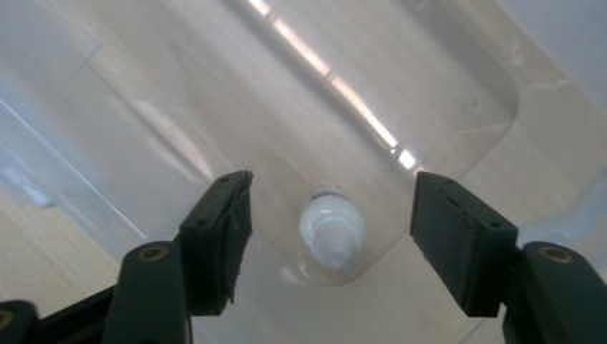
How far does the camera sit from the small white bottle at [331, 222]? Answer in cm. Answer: Maybe 12.9 centimetres.
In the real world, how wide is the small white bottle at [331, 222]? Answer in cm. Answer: Maybe 3.3 centimetres.
